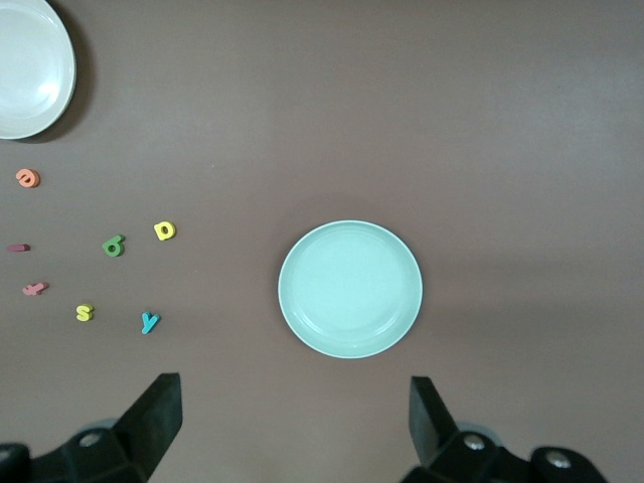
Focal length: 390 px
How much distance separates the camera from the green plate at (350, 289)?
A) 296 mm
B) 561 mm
B
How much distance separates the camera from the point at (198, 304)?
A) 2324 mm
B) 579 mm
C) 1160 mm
B
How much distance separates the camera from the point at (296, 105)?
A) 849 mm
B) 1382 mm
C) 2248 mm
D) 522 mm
D
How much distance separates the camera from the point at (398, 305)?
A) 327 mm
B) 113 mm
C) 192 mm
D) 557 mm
D
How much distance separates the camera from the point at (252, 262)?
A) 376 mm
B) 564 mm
B
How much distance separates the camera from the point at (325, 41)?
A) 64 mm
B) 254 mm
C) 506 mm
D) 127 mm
C
